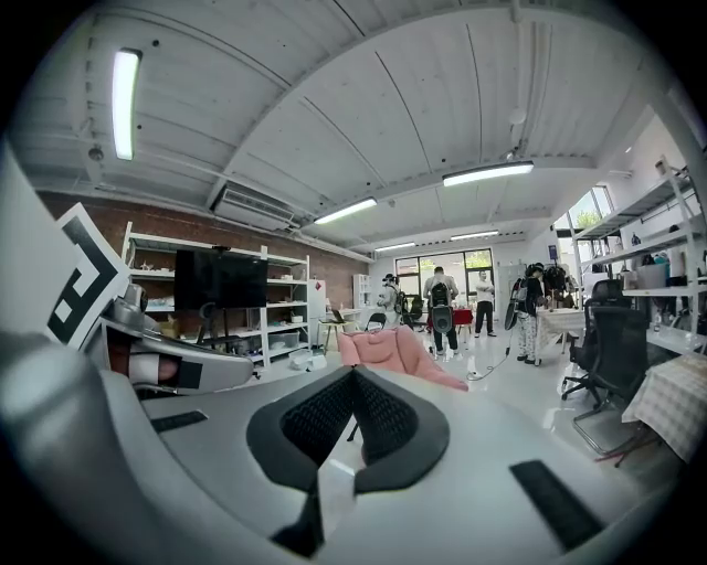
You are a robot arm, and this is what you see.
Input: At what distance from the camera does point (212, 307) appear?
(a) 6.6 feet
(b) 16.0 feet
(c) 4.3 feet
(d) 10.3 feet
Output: c
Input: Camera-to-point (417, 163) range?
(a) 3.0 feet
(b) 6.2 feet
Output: b
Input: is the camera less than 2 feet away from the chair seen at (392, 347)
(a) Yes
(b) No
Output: b
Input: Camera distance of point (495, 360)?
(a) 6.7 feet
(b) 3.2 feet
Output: a
